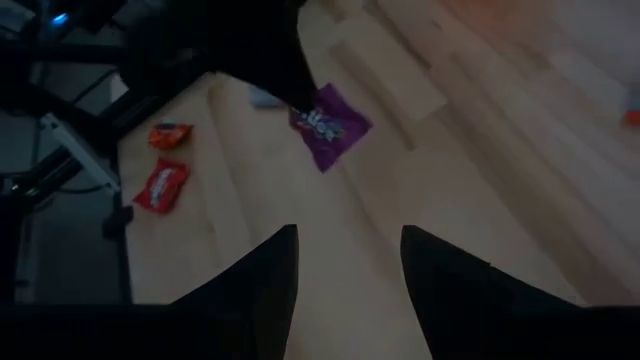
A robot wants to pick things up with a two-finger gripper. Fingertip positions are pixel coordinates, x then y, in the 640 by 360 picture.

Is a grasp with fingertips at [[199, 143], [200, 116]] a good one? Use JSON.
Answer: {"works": false, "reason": "misses"}

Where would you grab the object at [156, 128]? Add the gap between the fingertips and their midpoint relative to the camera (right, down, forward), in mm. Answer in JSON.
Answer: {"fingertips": [[160, 162], [182, 120]], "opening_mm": 74, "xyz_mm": [-235, -64, 504]}

